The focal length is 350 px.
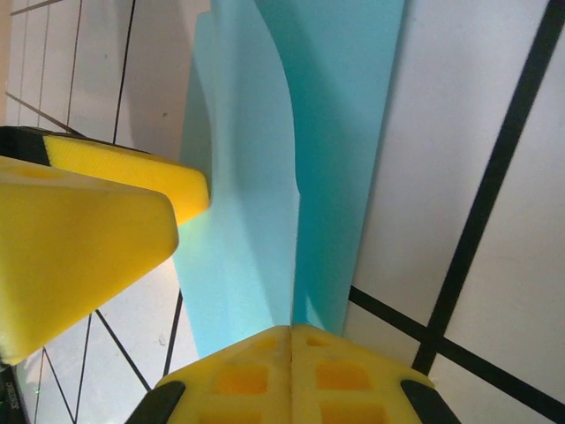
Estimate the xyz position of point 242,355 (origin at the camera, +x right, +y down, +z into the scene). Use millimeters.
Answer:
(-8, 30, 74)

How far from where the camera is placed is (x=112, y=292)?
0.073m

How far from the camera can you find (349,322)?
0.093 m

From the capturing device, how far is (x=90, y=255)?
69mm

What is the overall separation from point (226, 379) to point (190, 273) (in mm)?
80

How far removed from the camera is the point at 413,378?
0.063 meters

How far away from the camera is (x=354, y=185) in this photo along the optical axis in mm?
92

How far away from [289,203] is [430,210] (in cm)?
4.1

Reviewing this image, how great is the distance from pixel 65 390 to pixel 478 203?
31.8 cm

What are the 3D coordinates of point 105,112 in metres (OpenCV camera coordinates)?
(-0.111, -0.064, 0.217)

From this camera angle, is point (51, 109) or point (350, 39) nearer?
point (350, 39)

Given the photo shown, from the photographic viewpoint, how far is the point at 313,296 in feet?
0.328

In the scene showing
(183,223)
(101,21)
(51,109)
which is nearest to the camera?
(183,223)

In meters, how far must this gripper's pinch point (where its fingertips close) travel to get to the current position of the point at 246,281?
0.032

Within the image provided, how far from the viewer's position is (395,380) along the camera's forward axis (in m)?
0.063

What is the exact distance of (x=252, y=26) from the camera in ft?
0.382

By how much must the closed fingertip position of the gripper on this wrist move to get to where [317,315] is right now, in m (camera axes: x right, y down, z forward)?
(0.008, -0.006, 0.006)

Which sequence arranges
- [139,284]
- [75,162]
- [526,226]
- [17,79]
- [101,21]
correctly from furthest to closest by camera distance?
[17,79] > [101,21] > [139,284] > [75,162] > [526,226]

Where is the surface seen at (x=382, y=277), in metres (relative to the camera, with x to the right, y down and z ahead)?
(0.025, 0.015, 0.086)

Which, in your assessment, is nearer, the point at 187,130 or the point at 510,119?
the point at 510,119

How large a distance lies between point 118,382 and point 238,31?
7.61 inches

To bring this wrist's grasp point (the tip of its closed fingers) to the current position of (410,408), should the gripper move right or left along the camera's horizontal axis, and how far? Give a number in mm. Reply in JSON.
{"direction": "right", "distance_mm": 18}

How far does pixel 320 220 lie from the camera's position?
0.324 ft

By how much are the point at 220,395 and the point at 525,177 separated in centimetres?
6.9

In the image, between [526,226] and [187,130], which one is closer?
[526,226]

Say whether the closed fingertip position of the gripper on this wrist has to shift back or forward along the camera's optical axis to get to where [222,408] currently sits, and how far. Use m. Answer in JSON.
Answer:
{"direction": "back", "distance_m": 0.035}
